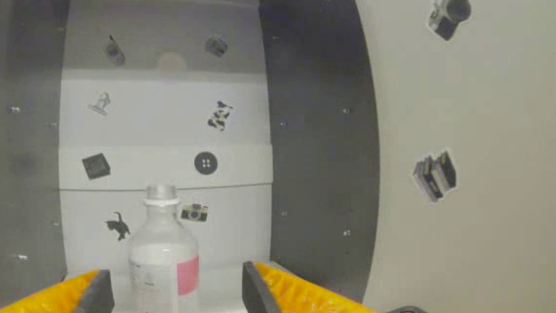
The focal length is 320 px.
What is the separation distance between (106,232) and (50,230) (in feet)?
0.365

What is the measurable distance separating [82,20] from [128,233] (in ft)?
1.472

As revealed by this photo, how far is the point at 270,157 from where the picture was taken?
0.577 metres

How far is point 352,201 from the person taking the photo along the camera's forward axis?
0.373 metres

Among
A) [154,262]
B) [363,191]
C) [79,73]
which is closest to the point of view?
[154,262]

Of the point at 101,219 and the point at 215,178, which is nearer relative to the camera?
the point at 101,219

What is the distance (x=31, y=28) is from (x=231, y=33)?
38.4 cm

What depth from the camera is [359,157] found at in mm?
362

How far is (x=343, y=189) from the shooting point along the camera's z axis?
1.281 ft

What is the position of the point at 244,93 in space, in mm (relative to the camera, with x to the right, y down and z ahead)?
(-59, -130, 563)

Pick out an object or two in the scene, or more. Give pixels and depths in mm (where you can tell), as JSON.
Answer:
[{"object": "open grey cabinet", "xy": [12, 146], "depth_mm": 218}, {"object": "clear bottle", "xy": [164, 274]}, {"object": "cabinet door", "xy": [482, 127]}]

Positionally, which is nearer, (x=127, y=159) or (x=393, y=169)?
(x=393, y=169)

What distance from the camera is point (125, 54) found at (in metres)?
0.470

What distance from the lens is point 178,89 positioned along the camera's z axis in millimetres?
510

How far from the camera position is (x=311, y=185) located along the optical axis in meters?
0.461

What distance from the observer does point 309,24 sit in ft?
1.393

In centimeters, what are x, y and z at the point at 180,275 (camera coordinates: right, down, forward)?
(-7.2, 11.5, 23.6)

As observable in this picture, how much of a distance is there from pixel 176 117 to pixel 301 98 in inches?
8.44
